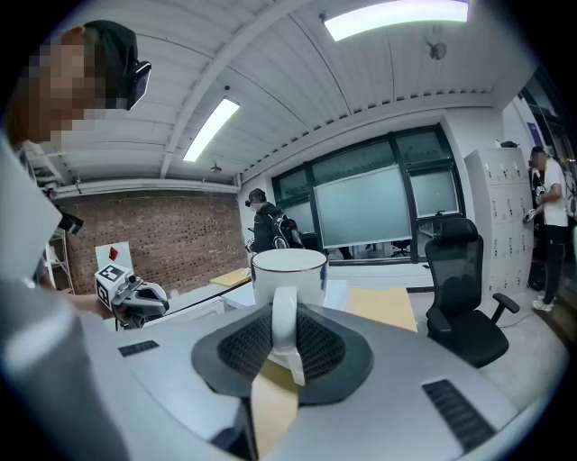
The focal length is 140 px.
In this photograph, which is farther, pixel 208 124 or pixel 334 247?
pixel 334 247

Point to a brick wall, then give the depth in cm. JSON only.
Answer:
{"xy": [168, 243], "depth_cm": 214.9}

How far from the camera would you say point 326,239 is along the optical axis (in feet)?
8.746

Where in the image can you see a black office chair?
(463, 293)

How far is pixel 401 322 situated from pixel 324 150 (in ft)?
8.836

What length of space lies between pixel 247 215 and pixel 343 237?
2355 millimetres

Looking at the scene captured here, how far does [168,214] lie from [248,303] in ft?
9.450

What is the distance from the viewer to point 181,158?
190.3 centimetres

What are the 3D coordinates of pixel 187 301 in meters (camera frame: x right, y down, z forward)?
(-1.995, 1.343, 2.250)

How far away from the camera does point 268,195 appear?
2.991 metres

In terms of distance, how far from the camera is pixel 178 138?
4.148 ft

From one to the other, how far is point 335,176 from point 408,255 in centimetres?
198.7

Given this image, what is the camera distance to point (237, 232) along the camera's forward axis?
11.395ft

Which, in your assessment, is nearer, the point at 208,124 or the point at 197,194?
the point at 208,124

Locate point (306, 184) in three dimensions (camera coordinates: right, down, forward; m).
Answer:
(0.438, -1.051, 2.700)

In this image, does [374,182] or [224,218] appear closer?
[374,182]

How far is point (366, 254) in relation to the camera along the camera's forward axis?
2313 mm

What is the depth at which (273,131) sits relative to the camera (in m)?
1.912

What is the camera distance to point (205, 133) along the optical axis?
1.222 meters
